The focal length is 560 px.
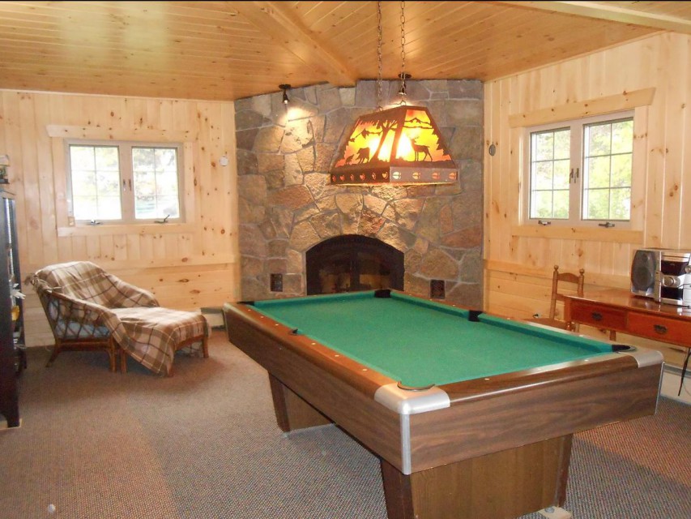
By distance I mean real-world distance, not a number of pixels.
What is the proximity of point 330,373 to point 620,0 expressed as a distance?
2451 millimetres

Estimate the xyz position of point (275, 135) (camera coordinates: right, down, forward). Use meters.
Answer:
(-0.71, -1.25, 5.64)

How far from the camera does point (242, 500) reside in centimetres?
265

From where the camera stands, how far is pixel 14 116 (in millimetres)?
5227

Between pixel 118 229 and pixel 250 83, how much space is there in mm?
1993

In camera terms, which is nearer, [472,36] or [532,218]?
[472,36]

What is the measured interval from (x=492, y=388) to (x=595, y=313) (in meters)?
2.06

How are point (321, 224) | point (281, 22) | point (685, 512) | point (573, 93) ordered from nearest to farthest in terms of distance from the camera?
point (685, 512), point (281, 22), point (573, 93), point (321, 224)

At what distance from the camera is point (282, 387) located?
337 cm

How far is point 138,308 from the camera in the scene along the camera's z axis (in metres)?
5.20

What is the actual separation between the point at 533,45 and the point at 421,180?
6.01 ft

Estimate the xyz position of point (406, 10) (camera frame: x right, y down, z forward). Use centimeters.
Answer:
(35, -144, 324)

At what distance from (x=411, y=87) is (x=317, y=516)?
386cm

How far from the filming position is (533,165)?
193 inches

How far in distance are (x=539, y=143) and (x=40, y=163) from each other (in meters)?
4.64

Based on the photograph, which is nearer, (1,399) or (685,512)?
(685,512)

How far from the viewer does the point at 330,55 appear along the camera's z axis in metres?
4.18

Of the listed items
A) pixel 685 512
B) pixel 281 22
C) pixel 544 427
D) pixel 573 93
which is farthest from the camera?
pixel 573 93

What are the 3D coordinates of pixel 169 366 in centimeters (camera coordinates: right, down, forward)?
(-143, 87, 453)

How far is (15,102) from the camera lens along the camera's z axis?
5.22 metres

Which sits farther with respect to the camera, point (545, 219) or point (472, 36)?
point (545, 219)

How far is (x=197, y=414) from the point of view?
3.73m

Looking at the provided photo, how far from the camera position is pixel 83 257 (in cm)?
554
